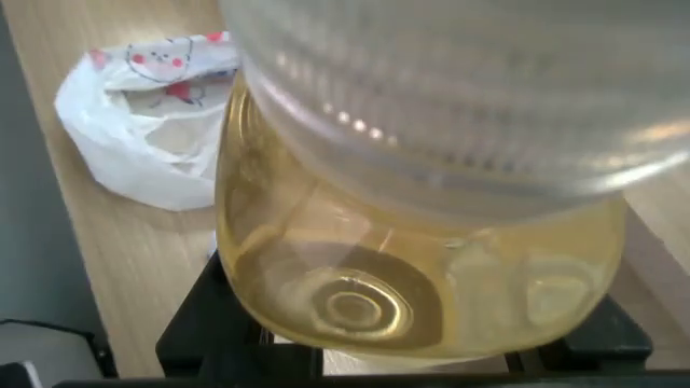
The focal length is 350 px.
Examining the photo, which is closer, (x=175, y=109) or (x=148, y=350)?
(x=148, y=350)

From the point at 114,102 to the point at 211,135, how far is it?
0.105m

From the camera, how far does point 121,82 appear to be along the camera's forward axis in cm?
40.6

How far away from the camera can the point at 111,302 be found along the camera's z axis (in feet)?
1.072

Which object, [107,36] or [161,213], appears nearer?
[161,213]

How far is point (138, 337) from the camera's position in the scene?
0.321 metres

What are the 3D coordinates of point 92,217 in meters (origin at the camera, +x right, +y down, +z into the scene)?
(-0.255, 0.024, 0.356)

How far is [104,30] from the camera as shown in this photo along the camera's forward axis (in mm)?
468

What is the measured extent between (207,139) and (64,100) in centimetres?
14.2

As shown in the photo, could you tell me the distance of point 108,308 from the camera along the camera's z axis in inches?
12.74

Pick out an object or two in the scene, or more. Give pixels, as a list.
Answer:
- bottle (431, 216)

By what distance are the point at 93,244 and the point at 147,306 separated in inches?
3.27

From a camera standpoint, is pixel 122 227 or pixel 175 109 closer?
pixel 122 227

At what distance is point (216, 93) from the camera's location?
46.9 centimetres

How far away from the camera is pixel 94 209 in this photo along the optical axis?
14.16 inches

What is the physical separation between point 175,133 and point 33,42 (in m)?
0.205

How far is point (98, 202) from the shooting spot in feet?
1.196

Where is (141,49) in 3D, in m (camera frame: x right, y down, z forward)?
(-0.239, -0.171, 0.415)
